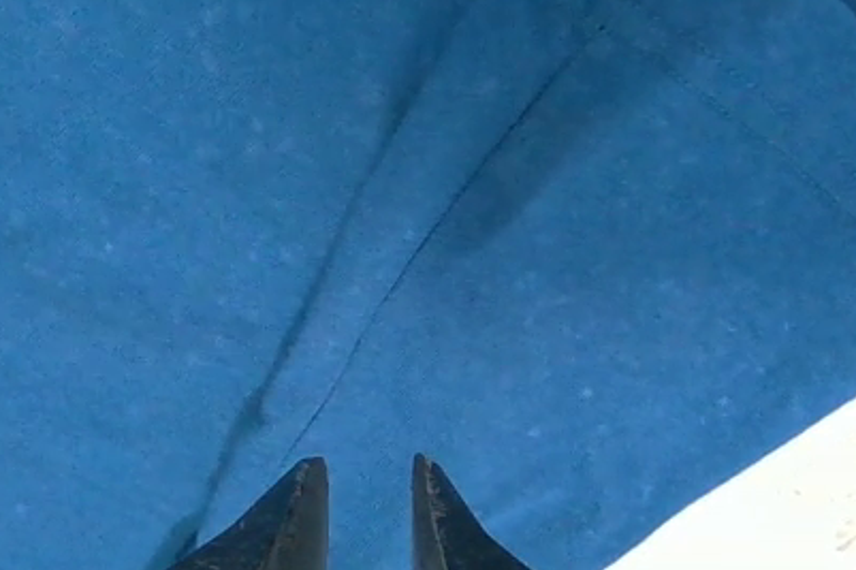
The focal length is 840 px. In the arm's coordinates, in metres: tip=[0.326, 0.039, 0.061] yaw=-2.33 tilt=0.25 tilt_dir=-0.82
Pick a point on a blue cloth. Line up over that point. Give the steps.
Blue cloth: pixel (127, 191)
Where the gripper would land: (372, 336)
Offset right in the picture ≈ -0.049 m
Offset up in the picture ≈ 0.035 m
Picture right, in the arm's axes = (cos(yaw), sin(yaw)) = (cos(-2.33), sin(-2.33)) = (-0.688, -0.725)
Picture up, in the arm's axes = (-sin(yaw), cos(yaw)) = (0.725, -0.688)
Move = offset right × picture right + offset up × picture up = -0.049 × (-0.688, -0.725) + 0.035 × (0.725, -0.688) = (0.059, 0.011) m
Goal = tip + move = (0.326, 0.039) + (0.059, 0.011) = (0.385, 0.050) m
Distance to move = √(0.059² + 0.011²) = 0.060 m
Lined up already (within 0.02 m)? 0.060 ≥ 0.02, so no
